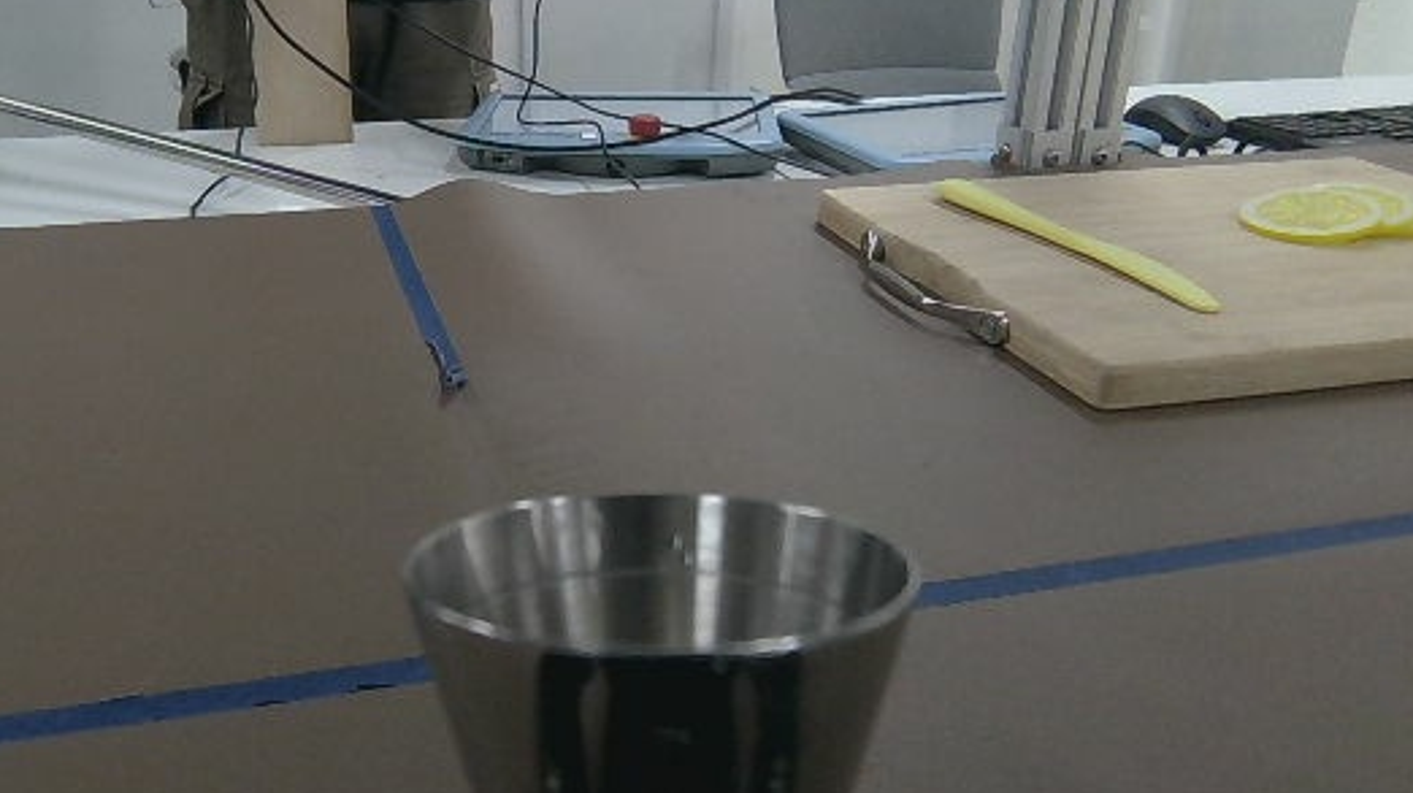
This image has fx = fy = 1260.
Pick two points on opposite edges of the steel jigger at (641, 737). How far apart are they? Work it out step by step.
Physical size ≈ 6.0 cm
Opposite edges: (453, 737), (870, 737)
Size in pixels = 870 − 453 = 417 px
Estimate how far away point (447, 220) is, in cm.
64.2
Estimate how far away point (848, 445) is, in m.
0.414
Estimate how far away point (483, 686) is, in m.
0.171
